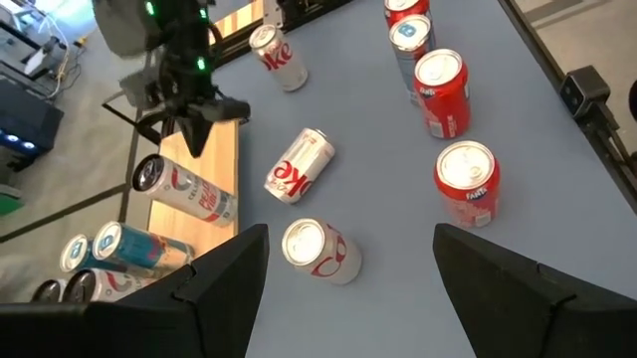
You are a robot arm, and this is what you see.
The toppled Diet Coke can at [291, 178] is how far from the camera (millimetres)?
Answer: around 489 mm
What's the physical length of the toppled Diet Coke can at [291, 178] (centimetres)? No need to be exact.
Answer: around 12 cm
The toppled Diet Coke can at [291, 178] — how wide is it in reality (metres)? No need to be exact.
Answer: around 0.06 m
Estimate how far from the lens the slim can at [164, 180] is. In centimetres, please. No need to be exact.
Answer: around 42 cm
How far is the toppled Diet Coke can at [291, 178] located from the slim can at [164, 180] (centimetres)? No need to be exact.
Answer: around 17 cm
